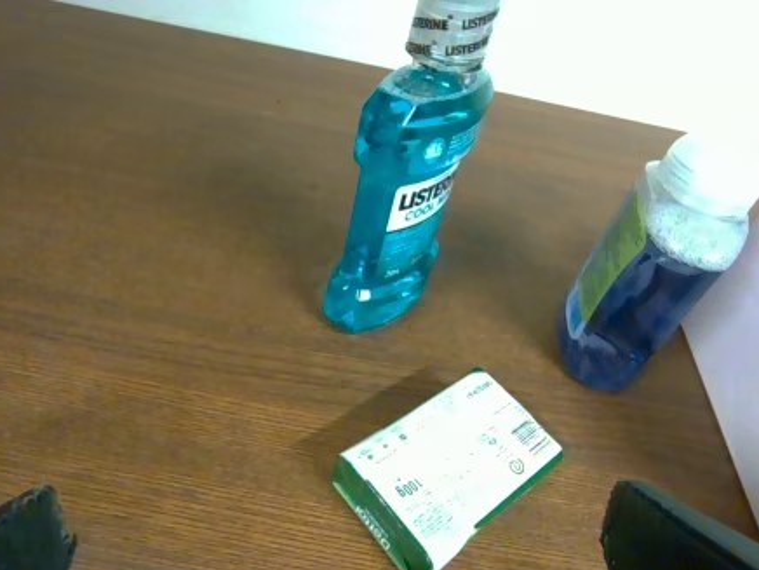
Work out how far left or right the dark blue spray bottle at column 657, row 271 is from the claw. Use inches. Positive means left.
-5.7
Which way is the blue mouthwash bottle at column 404, row 192 from the hand, and how far along each of the hand's axes (inches)? Use signs: + is left and up and forward.
-1.1, +0.4, +7.1
How far across, left or right, is the green-white soap box at column 446, row 471 from the jaws (inches)? Positive means left.
-1.7
